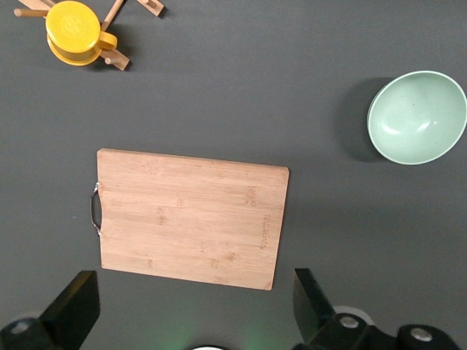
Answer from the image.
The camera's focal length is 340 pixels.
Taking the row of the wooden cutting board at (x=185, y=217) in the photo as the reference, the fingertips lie below it.
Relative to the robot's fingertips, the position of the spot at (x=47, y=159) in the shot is higher.
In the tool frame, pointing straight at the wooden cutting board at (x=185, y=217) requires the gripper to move down.
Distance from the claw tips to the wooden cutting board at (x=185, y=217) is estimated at 43.9 centimeters.
